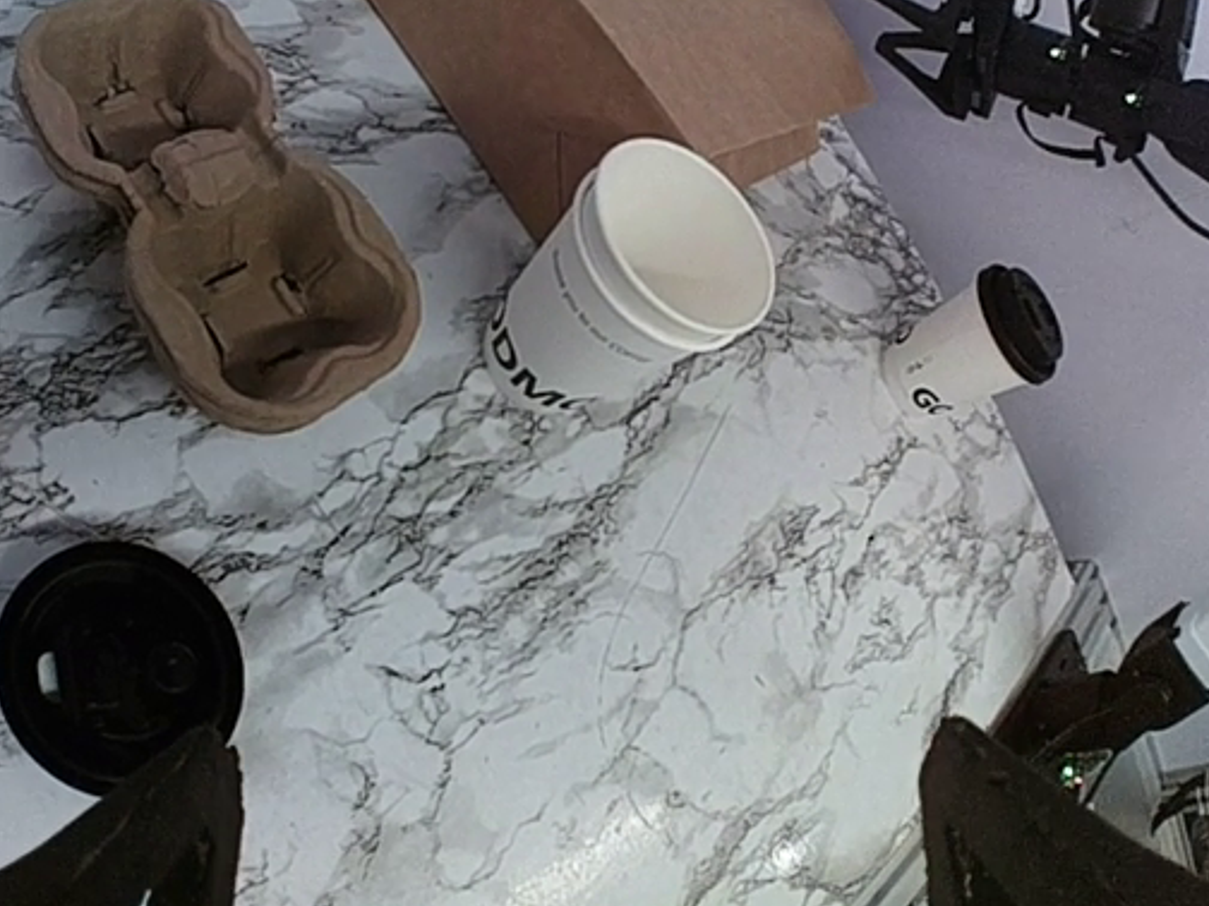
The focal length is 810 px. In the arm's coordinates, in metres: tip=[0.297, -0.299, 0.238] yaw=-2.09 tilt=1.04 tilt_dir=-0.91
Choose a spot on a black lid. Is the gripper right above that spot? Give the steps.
Black lid: at (116, 653)
Spot straight below the gripper: (251, 746)
Error right in the picture: about -0.055 m
Error up in the picture: about 0.027 m
Picture right, in the arm's axes = (cos(yaw), sin(yaw)) = (cos(-2.09), sin(-2.09)) = (-0.496, -0.868)
Picture up, in the arm's axes = (-sin(yaw), cos(yaw)) = (0.868, -0.496)
Move = error right * picture right + error up * picture up = -0.055 * (-0.496, -0.868) + 0.027 * (0.868, -0.496) = (0.051, 0.034) m
Target = tip + move = (0.297, -0.299) + (0.051, 0.034) = (0.348, -0.265) m
Length of the move = sqrt(0.051^2 + 0.034^2) = 0.061 m
Lined up (within 0.02 m)? 0.061 >= 0.02, so no
